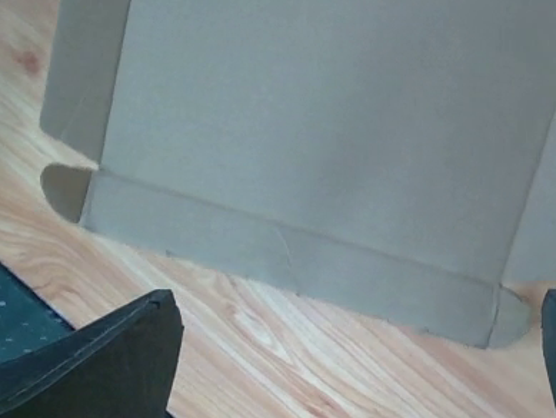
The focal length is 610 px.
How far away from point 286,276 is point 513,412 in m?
0.125

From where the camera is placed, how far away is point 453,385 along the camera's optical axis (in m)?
0.272

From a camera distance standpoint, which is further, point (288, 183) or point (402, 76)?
point (288, 183)

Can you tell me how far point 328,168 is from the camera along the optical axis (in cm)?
29.5

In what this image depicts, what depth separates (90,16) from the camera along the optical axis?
0.342 meters

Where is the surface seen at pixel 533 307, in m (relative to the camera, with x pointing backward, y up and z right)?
(-0.254, -0.043, 0.112)

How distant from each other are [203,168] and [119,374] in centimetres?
21.8

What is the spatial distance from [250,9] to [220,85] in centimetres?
4.0

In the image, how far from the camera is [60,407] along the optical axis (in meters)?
0.094

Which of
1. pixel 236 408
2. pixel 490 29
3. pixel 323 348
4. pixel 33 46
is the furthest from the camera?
pixel 33 46

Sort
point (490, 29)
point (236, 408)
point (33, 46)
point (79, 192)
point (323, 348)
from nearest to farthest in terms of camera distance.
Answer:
point (490, 29), point (323, 348), point (236, 408), point (79, 192), point (33, 46)

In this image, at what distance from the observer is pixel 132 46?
1.118 feet

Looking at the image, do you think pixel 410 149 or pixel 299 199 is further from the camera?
pixel 299 199

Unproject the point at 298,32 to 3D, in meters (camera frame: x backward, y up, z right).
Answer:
(-0.297, 0.084, 0.011)

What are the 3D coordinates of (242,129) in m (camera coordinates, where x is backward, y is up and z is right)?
(-0.315, 0.039, -0.017)

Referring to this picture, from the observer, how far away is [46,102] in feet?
1.169

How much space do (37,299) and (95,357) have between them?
303mm

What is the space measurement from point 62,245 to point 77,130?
0.069 m

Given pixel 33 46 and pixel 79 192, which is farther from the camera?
pixel 33 46

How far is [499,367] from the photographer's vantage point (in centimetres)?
26.2

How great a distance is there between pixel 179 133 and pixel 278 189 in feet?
0.209

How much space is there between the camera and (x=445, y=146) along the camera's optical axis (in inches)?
10.55

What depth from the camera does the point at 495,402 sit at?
0.264 metres
